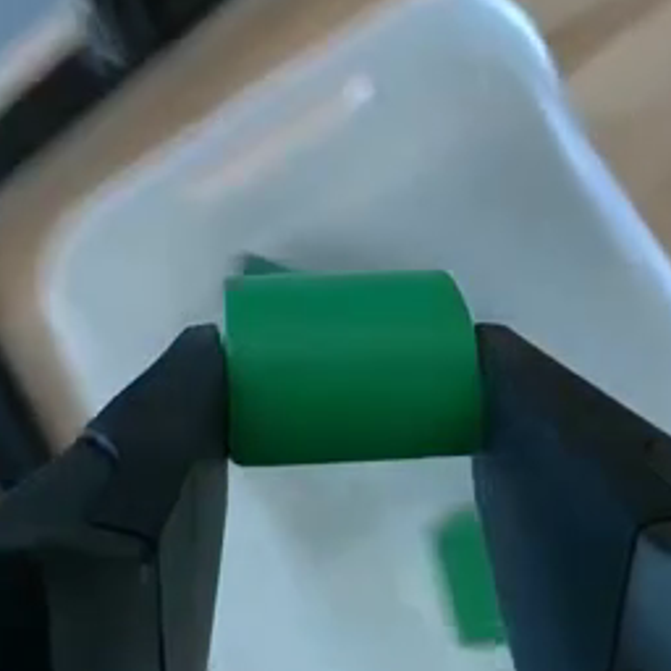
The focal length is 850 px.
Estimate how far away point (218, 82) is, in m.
0.305
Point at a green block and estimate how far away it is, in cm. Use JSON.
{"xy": [347, 368], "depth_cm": 9.8}
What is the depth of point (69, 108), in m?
0.312
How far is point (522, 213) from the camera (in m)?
0.262
